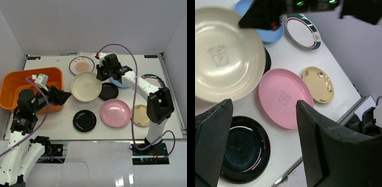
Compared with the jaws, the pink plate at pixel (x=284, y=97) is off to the right.
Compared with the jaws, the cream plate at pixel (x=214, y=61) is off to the left.
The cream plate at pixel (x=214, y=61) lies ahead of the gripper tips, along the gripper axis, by 7.3 in.
